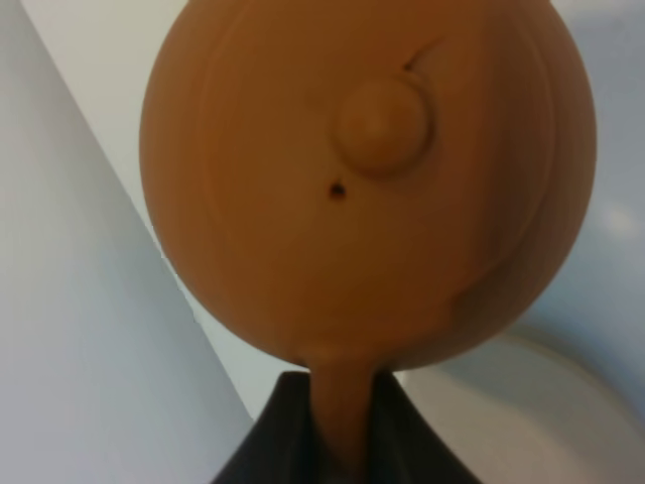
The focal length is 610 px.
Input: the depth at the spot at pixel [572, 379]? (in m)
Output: Its depth is about 0.213 m.
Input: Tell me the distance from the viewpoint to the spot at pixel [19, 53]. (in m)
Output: Estimated at 0.389 m.
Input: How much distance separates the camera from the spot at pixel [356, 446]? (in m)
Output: That's 0.097 m.
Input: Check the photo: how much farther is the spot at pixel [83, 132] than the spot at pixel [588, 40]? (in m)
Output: The gap is 0.226 m.
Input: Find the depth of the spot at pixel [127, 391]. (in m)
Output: Approximately 0.401 m.
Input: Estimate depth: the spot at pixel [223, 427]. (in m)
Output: The spot at pixel [223, 427] sits about 0.427 m away.
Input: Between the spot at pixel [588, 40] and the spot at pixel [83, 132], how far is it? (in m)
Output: Roughly 0.321 m.
